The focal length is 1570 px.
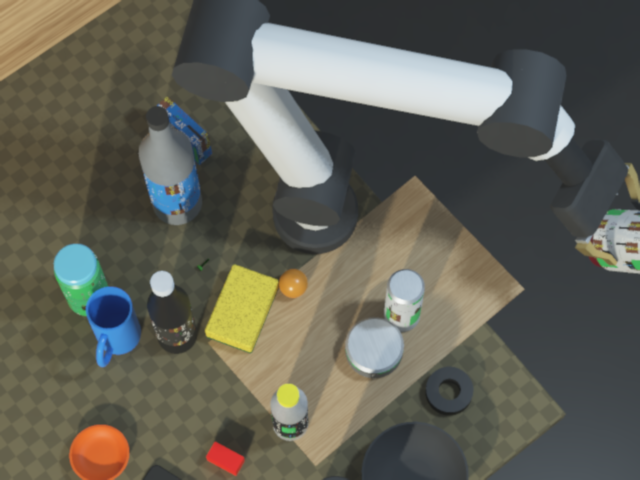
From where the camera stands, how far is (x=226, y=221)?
7.851 ft

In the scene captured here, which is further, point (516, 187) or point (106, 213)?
point (516, 187)

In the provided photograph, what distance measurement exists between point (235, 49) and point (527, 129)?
0.387 m

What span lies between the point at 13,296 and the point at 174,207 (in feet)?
0.911

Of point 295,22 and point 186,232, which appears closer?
point 186,232

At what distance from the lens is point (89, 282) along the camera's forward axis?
222.3 cm

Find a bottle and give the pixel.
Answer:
(289, 412)

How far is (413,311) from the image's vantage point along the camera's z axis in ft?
7.362

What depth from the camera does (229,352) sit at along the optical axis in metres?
2.317

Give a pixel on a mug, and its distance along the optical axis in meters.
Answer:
(109, 316), 2.334 meters

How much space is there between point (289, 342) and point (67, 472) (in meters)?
0.372

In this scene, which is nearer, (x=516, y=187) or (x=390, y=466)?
(x=390, y=466)

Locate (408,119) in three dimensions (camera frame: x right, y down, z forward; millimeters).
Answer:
(195, -265, 3460)

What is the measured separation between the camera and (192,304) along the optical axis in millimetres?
2345

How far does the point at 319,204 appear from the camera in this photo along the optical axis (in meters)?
2.208

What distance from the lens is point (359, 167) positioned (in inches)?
134.61

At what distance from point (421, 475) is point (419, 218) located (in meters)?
0.397

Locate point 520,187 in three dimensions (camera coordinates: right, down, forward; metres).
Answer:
(0.433, -0.113, 3.400)

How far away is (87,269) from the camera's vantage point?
221.1cm
